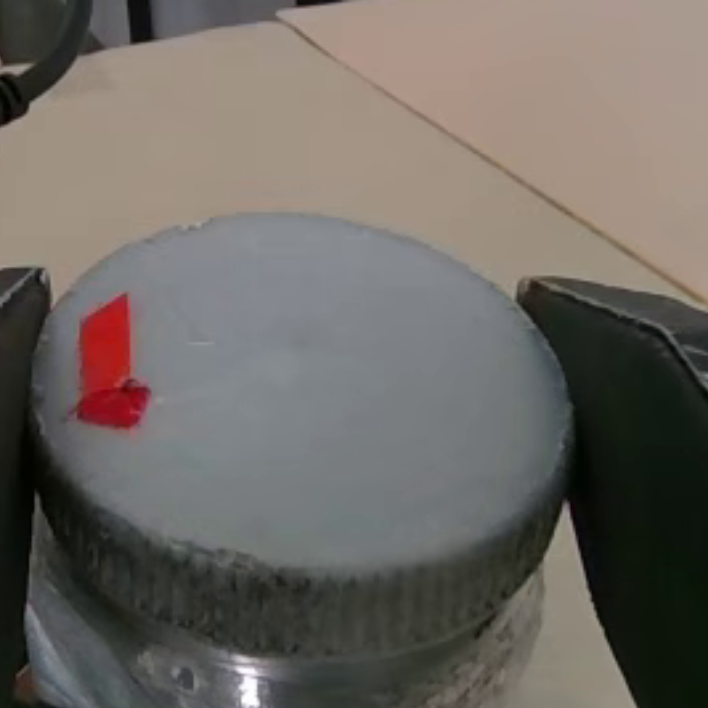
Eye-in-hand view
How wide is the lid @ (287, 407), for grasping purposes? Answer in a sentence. A grasp on the lid @ (287, 407) requires a jaw opening of about 42 millimetres.
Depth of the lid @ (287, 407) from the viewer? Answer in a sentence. From the viewpoint of this photo, the lid @ (287, 407) is 85 millimetres away.
